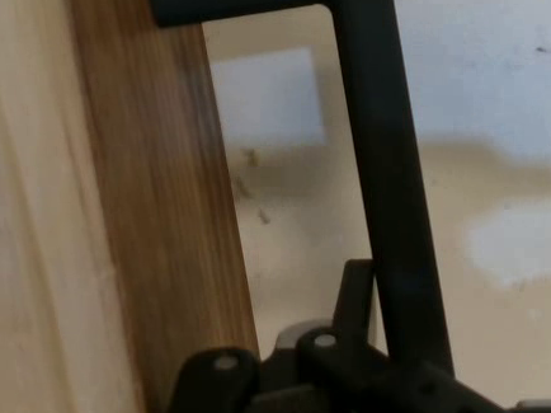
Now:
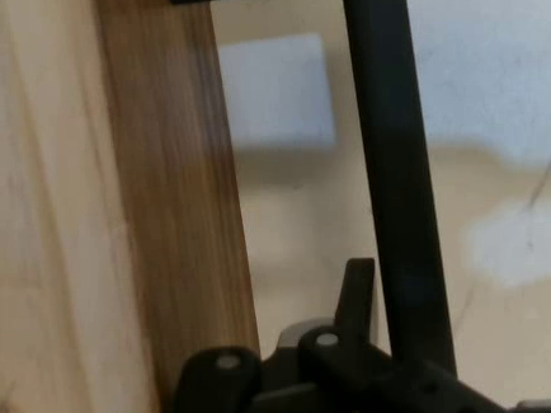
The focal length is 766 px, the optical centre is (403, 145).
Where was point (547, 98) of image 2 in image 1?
out of view
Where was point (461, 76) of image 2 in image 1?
out of view
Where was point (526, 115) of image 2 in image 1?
out of view
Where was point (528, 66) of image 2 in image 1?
out of view
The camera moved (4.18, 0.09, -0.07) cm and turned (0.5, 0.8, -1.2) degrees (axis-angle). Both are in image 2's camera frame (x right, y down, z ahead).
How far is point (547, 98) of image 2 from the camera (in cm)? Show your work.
Same point in image 1: out of view, so can't triangulate
Depth by eye ~ 25.3 cm
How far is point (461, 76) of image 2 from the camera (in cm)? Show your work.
Same point in image 1: out of view, so can't triangulate
Depth by eye ~ 25.2 cm
